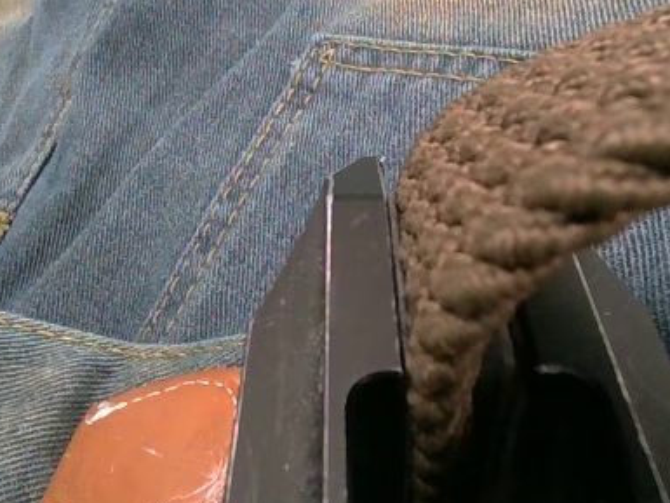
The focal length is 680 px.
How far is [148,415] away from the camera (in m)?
0.10

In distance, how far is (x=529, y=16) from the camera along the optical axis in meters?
0.14

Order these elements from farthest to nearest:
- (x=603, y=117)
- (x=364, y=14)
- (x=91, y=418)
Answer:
1. (x=364, y=14)
2. (x=91, y=418)
3. (x=603, y=117)

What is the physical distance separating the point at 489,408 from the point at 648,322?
0.02 metres

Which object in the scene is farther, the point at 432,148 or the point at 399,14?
the point at 399,14

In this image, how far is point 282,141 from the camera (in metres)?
0.16

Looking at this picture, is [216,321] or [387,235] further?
[216,321]

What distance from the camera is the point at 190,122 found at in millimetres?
173

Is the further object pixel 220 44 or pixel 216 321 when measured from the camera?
pixel 220 44

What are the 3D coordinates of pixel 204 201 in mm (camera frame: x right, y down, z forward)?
(-30, -12, 159)

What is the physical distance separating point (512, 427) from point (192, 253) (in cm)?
9.0

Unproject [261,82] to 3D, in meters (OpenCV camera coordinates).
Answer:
(-0.018, -0.043, 0.171)

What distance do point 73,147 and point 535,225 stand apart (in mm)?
163

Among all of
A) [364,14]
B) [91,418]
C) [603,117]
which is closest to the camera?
[603,117]

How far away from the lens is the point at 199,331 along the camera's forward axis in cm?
13.0

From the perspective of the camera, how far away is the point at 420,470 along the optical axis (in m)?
0.06

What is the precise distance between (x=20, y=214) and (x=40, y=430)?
9.2cm

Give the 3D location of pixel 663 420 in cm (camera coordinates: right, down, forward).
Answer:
(2.9, 1.5, 5.9)

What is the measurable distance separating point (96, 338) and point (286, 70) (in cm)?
7.8

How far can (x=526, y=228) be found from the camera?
5.5 cm

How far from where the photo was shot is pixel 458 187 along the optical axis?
0.06m

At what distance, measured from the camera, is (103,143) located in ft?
0.61

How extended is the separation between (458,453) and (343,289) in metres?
0.02
